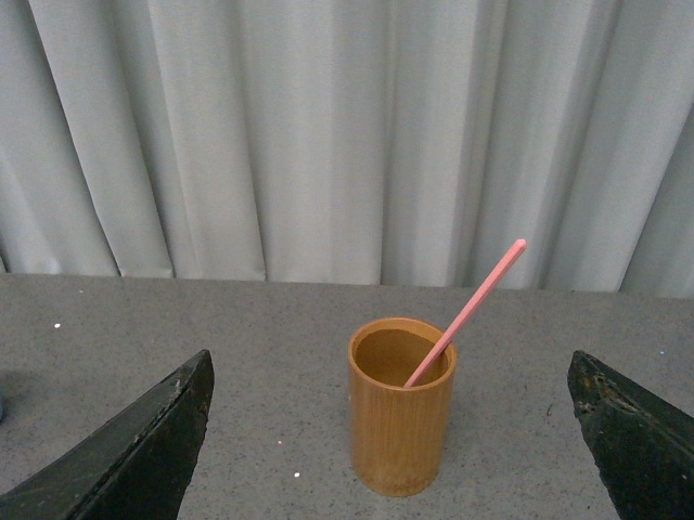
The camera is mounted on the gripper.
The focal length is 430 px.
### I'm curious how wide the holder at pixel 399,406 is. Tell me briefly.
Measured across, the holder at pixel 399,406 comes to 7.5 cm.

